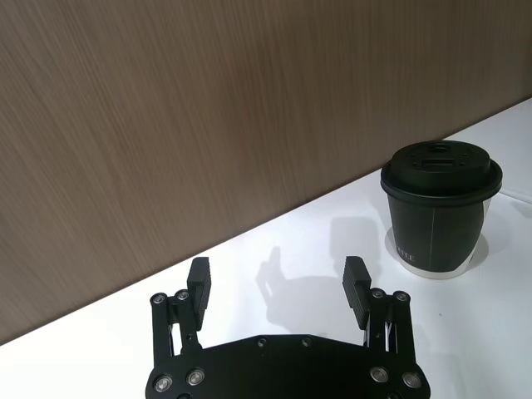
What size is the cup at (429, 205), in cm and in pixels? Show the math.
Real span ≈ 11.3 cm
Edges: (406, 262), (456, 141)
Apparent span = √((456 − 406)² + (262 − 141)²) = 131 px
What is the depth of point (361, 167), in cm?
47.6
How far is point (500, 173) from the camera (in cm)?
23.9
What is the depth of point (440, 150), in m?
0.272
